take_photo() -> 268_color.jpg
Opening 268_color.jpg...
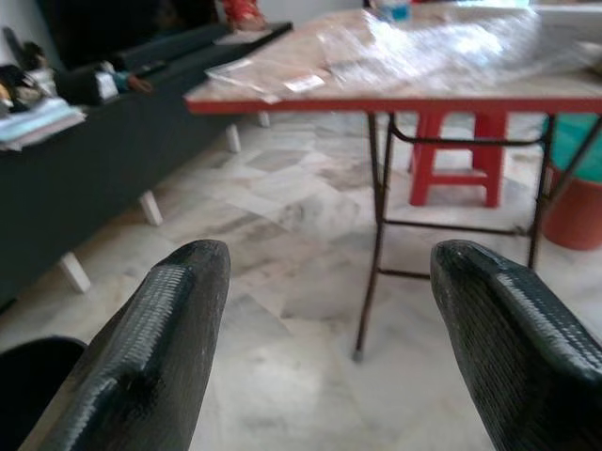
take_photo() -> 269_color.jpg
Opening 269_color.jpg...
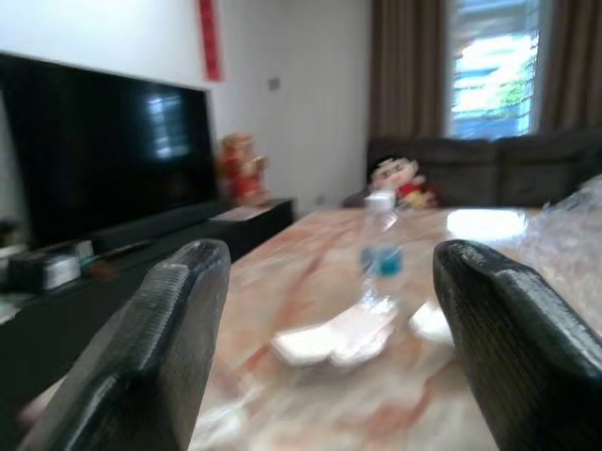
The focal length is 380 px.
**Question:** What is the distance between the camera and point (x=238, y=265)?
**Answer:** about 0.640 m

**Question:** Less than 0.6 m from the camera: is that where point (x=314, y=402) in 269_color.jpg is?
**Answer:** yes

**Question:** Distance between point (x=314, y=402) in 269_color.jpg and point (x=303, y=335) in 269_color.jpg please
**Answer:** about 0.093 m

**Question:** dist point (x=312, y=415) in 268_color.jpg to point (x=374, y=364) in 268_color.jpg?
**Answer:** about 0.201 m

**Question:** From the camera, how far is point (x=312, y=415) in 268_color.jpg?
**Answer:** about 0.865 m

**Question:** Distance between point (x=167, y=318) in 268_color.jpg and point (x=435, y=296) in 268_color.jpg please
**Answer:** about 0.069 m

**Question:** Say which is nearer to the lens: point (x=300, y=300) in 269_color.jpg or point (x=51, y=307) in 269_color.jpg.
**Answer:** point (x=300, y=300) in 269_color.jpg

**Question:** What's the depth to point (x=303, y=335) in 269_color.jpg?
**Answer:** about 0.382 m

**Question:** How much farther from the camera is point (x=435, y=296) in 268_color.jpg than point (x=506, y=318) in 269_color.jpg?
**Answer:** 0.035 m

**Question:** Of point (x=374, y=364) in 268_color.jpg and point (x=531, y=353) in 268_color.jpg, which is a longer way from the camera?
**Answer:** point (x=374, y=364) in 268_color.jpg

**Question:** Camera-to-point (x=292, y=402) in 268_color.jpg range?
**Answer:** about 0.893 m

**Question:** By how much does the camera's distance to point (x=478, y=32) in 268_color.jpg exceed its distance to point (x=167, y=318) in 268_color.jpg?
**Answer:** about 0.415 m

